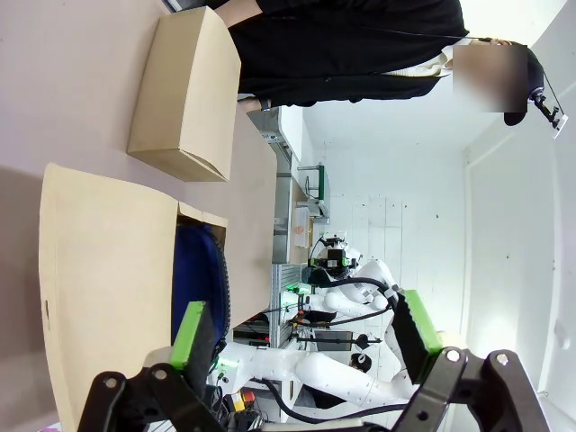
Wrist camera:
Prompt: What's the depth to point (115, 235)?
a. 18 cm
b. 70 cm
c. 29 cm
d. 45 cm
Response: c. 29 cm

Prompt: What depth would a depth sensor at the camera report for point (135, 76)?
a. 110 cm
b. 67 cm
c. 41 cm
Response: c. 41 cm

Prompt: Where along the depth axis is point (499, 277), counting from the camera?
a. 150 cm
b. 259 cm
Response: b. 259 cm

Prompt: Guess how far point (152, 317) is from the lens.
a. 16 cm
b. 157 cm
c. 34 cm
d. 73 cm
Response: c. 34 cm

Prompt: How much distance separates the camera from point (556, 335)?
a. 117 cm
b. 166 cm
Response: b. 166 cm

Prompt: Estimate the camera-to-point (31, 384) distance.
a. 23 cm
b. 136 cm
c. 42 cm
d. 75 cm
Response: a. 23 cm

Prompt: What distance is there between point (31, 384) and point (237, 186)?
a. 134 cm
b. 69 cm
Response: b. 69 cm

